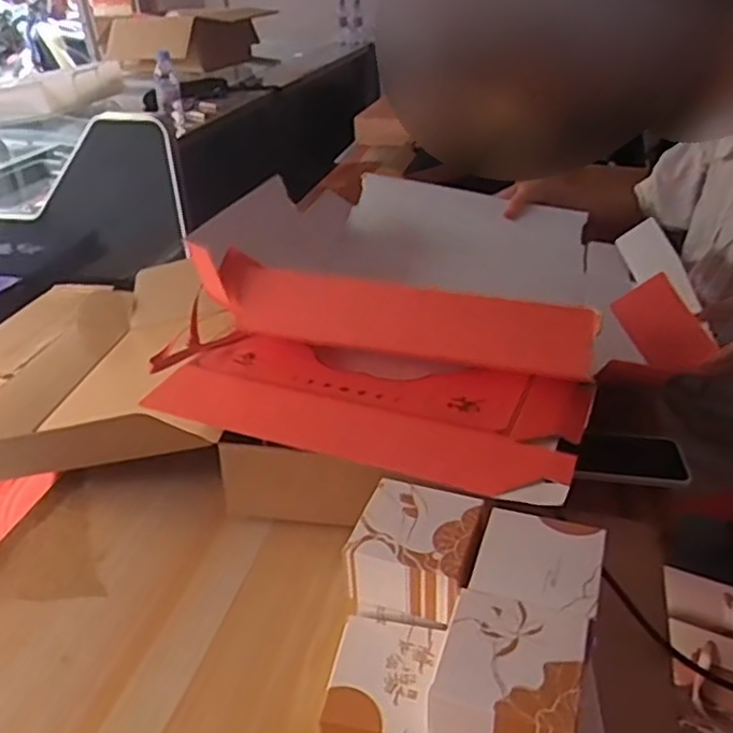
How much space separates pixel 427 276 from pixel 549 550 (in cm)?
66.3

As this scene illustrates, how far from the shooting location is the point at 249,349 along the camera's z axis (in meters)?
0.754

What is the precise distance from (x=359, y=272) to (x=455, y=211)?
6.86 inches

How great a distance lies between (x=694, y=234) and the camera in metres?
1.085

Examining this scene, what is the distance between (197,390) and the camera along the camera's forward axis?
686 millimetres

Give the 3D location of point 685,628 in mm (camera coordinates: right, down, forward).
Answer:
(510, 418, 1140)

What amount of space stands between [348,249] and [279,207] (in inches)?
4.96

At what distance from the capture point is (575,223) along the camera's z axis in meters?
1.055

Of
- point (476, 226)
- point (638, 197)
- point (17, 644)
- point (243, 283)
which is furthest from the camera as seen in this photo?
point (638, 197)

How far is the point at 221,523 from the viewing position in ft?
2.246

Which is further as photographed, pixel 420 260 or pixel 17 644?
pixel 420 260

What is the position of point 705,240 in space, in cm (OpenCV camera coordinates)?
(50.2, -18.7, 105.5)

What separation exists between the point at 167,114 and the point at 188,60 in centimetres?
89.7

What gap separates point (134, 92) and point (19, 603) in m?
1.971

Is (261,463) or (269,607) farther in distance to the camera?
(261,463)

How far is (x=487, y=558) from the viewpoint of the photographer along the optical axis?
20.06 inches

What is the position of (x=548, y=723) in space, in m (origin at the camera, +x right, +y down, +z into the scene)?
(0.103, 0.203, 0.405)

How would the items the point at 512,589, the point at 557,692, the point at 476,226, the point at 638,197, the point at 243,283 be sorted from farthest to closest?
the point at 638,197, the point at 476,226, the point at 243,283, the point at 512,589, the point at 557,692

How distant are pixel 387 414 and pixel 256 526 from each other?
0.167 meters

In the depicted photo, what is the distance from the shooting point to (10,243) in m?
2.205

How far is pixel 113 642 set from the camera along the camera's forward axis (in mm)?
583

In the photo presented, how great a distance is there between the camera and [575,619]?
18.26 inches

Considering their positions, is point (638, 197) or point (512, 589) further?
point (638, 197)
